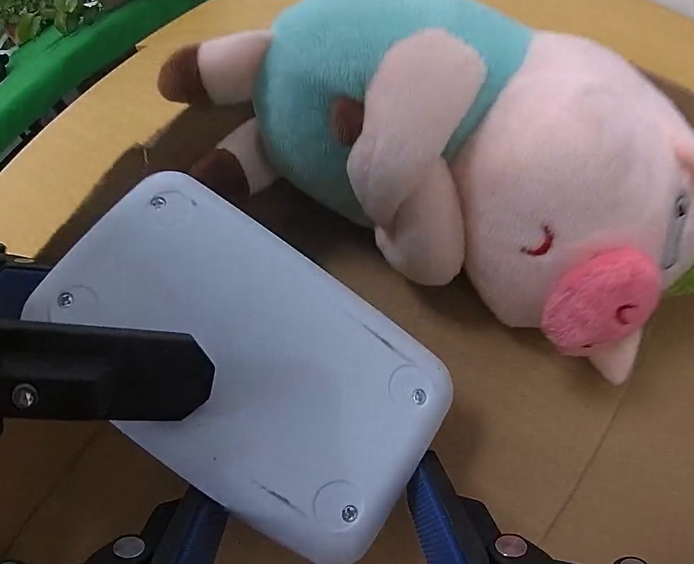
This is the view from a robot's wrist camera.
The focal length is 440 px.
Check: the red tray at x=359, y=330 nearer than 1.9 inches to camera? I can't spot any red tray.
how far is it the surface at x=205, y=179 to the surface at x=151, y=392 Estimated: 3.7 inches.
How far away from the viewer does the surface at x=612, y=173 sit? Approximately 3.4 inches.
